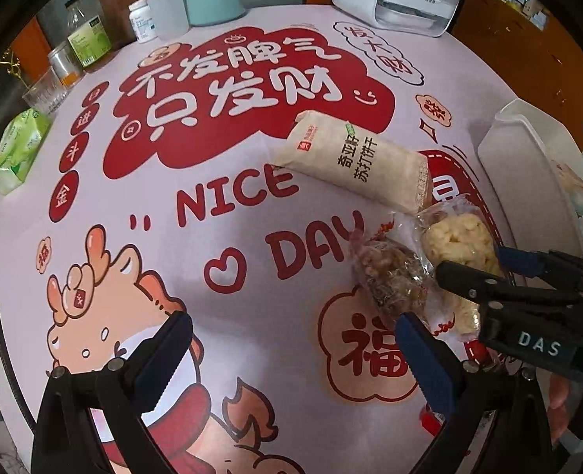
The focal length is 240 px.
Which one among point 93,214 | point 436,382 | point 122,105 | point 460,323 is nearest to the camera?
point 436,382

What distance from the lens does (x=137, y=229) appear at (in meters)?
0.162

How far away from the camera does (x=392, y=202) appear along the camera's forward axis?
0.170 metres

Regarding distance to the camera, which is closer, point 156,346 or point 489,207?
point 156,346

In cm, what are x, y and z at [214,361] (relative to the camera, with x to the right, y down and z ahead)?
(-4.9, 7.9, 13.4)

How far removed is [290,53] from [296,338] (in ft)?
1.060

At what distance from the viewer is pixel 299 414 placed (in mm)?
124

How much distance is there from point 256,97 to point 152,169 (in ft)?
0.404

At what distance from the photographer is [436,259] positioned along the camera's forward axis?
0.462ft

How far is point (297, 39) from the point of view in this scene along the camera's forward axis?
0.882 feet

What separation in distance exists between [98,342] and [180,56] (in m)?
0.371

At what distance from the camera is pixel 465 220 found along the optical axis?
0.144 m

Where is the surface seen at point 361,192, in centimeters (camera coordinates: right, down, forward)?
(5.2, -3.3, 17.3)

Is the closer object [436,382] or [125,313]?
[436,382]

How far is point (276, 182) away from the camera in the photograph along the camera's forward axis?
7.04 inches

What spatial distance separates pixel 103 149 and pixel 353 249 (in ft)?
0.894

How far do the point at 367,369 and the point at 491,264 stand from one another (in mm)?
120

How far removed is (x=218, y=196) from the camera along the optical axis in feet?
0.568

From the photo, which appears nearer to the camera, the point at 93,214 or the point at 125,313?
the point at 125,313

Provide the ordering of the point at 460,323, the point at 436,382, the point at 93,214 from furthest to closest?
the point at 93,214 → the point at 460,323 → the point at 436,382

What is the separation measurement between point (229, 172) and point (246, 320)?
0.111 meters

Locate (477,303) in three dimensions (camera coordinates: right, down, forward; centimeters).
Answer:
(10.3, 3.5, 10.0)

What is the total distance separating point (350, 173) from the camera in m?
0.169
